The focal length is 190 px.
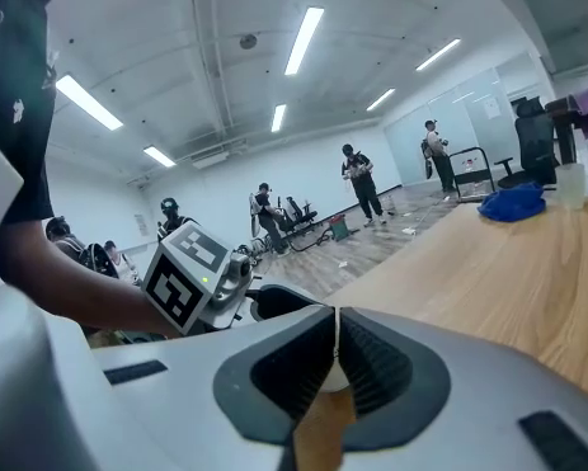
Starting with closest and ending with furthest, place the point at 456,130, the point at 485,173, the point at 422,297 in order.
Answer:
the point at 422,297, the point at 485,173, the point at 456,130

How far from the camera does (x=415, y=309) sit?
0.27 meters

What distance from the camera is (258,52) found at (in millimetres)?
2472

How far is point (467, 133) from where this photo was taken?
10.229ft

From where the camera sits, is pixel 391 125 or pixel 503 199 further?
pixel 391 125

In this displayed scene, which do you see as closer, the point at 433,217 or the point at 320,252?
the point at 433,217

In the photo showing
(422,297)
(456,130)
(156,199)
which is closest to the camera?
(422,297)

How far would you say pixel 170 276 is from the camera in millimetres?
163

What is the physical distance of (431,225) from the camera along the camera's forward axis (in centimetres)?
219.2

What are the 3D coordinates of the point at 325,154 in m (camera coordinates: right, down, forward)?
(0.963, -2.615, 5.744)

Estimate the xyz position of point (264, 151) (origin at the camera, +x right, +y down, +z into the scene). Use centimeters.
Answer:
(-93.6, -247.8, 546.5)

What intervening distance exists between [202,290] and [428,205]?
152.66 inches

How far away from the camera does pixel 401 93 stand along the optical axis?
4314mm

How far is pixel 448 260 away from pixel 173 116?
4671 mm

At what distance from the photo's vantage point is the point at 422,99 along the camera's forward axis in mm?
3836

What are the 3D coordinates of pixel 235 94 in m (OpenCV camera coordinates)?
(-1.361, -2.910, 3.453)

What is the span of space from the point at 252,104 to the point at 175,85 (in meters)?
1.95

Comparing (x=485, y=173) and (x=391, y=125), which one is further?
(x=391, y=125)

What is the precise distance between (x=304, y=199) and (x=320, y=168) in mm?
1156

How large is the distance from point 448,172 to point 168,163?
6.04m

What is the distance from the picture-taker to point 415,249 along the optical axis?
0.44m

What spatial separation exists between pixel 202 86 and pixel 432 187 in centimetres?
554.9

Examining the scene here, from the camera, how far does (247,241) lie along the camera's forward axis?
5.71 meters
